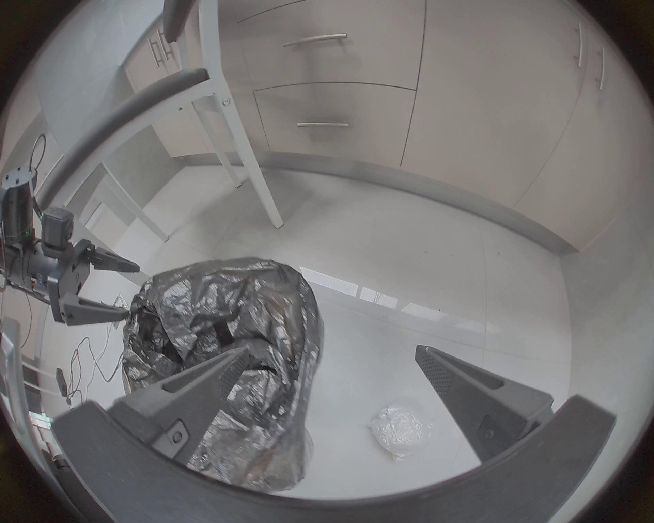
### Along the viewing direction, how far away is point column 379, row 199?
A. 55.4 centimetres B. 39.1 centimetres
A

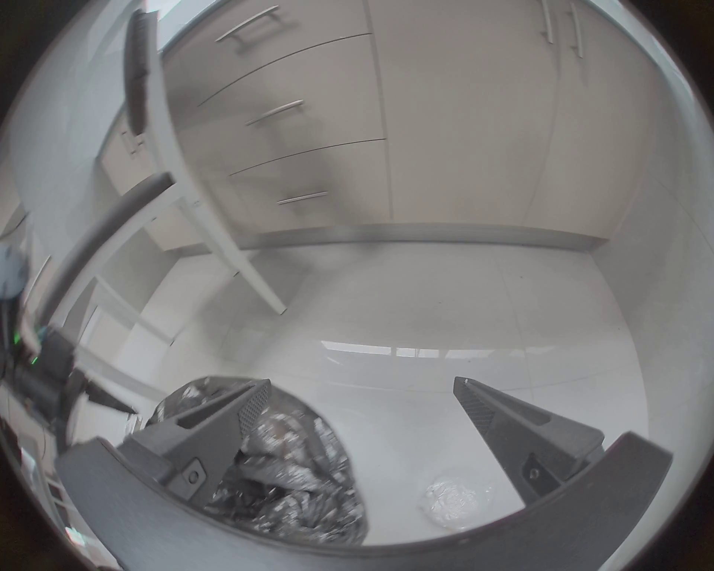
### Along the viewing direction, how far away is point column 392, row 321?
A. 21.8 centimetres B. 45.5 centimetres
B

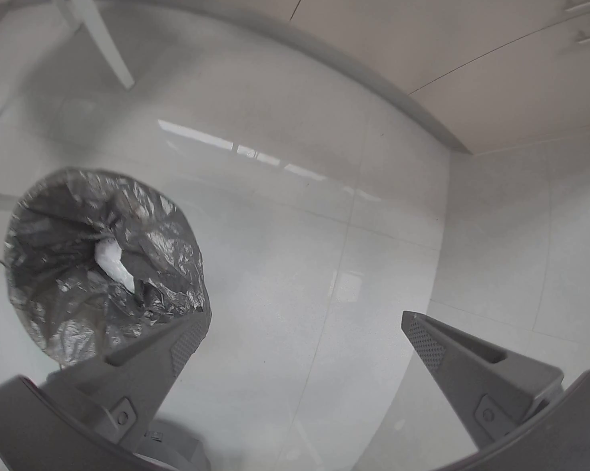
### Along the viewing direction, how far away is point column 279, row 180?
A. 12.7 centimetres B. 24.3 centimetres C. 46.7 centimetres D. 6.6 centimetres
C

